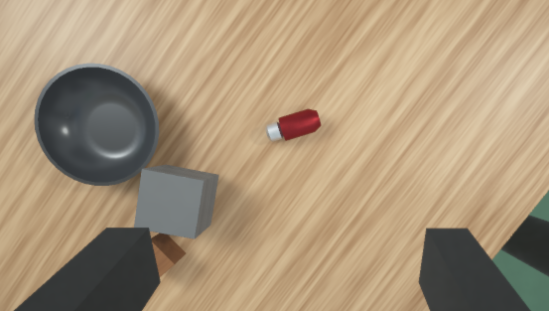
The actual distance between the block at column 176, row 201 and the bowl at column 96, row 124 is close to 113 mm.
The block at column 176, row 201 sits 293 mm from the camera.
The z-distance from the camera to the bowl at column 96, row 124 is 344 mm.
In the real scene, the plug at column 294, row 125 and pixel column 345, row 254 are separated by 135 mm, point to point.
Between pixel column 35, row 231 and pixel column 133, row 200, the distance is 96 mm.
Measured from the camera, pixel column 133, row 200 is 348 mm away.
